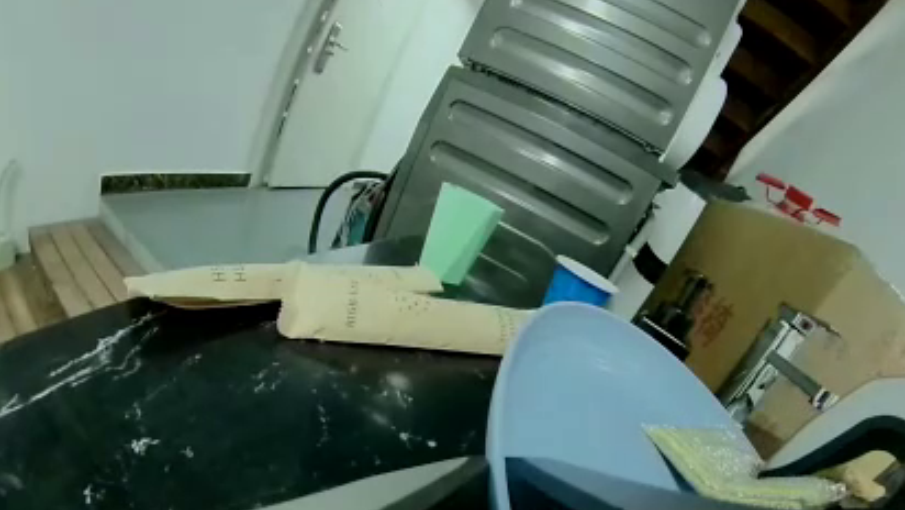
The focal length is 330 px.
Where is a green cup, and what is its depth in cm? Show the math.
Position in the image: (462, 225)
Opposite edges: (430, 223), (482, 249)
Apparent span = √((482 - 430)² + (249 - 223)²) = 58 px
Real span ≈ 5.7 cm
Depth = focal length × real span / apparent span = 330 × 5.7 / 58 = 32.4 cm
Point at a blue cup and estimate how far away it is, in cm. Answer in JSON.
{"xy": [574, 284], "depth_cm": 31.9}
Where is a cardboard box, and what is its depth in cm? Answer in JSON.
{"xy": [763, 260], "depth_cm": 48.3}
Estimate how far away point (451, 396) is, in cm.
18.7
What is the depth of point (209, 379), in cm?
11.6
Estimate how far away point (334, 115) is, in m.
2.080
